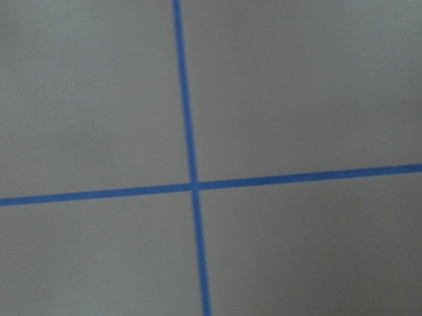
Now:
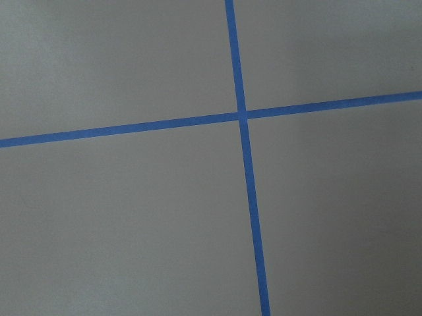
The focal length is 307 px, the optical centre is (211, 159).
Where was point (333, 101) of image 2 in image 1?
[284, 174]
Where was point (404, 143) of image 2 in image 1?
[355, 218]
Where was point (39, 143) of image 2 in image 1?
[9, 204]
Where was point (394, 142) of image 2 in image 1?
[345, 217]
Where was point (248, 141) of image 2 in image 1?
[201, 211]
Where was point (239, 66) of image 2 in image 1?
[194, 137]
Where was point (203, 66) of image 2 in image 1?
[160, 137]
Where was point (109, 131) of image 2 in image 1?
[71, 196]
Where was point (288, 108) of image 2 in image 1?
[240, 179]
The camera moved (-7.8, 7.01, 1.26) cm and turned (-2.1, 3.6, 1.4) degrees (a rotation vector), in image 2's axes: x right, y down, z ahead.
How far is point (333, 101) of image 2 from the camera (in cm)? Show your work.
In image 1: (284, 174)
Lens distortion: small
Corrected for the turn = (284, 174) rotated by (2.1, -3.6, -1.4) degrees = (264, 161)
Disparity in x = 264 - 333 = -69 px
Pixels from centre = 264 - 211 = 53 px
Depth = (focal length × move right - pixels from centre × move ahead) / disparity = (307 × (-7.8) - 53 × 1.26) / (-69) = (-2394.6 - 66.78) / (-69) = -2461.38 / (-69) = 35.7 cm
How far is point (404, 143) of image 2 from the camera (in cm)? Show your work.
In image 1: (355, 218)
Lens distortion: small
Corrected for the turn = (355, 218) rotated by (2.1, -3.6, -1.4) degrees = (333, 202)
Disparity in x = 333 - 404 = -71 px
Pixels from centre = 333 - 211 = 122 px
Depth = (focal length × move right - pixels from centre × move ahead) / disparity = (307 × (-7.8) - 122 × 1.26) / (-71) = (-2394.6 - 153.72) / (-71) = -2548.32 / (-71) = 35.9 cm
